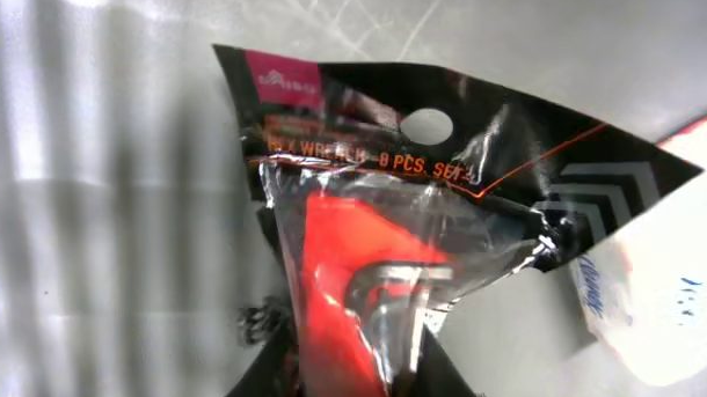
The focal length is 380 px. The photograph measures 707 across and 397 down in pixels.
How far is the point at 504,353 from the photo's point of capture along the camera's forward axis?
125 millimetres

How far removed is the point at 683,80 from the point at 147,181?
15.0 centimetres

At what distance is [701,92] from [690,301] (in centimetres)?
6.4

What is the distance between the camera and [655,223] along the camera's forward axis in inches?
3.44

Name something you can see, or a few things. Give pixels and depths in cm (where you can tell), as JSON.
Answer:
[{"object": "hex wrench packet", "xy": [366, 259]}, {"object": "white carton", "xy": [662, 306], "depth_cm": 9.2}]

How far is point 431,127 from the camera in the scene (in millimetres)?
89

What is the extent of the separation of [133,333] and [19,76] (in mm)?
66

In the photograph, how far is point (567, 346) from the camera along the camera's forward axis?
0.130m

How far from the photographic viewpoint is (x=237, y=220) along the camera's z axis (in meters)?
0.096

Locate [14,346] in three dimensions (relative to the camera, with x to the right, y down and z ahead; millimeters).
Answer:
(-85, 37, 94)

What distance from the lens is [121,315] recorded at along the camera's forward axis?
3.82 inches

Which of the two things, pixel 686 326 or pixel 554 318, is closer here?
pixel 686 326

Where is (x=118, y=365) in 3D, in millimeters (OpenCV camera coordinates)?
(-63, 45, 101)

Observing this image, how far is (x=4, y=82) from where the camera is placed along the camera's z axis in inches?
3.10

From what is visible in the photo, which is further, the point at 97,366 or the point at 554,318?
the point at 554,318

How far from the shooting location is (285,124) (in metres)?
0.085

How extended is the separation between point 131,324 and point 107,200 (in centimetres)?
3.4
